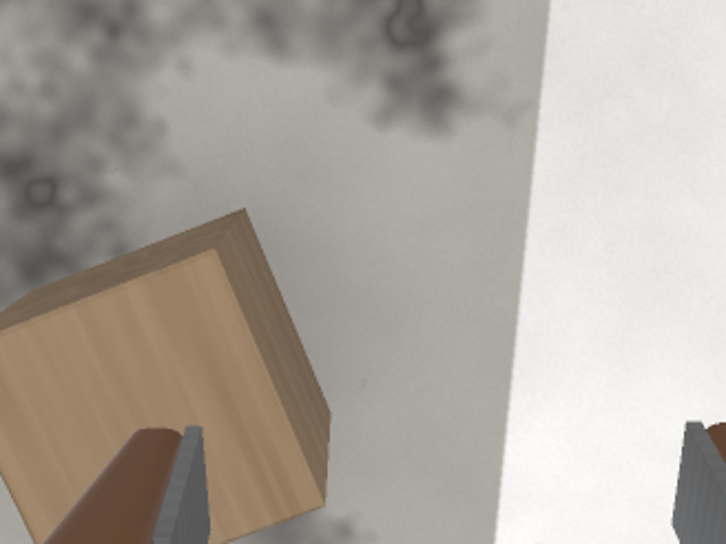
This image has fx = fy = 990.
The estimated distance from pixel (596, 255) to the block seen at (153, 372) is ten centimetres.
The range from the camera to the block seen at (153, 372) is sixteen centimetres.
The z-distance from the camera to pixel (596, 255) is twenty-one centimetres.
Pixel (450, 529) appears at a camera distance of twenty-two centimetres.
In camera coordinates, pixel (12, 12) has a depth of nineteen centimetres.
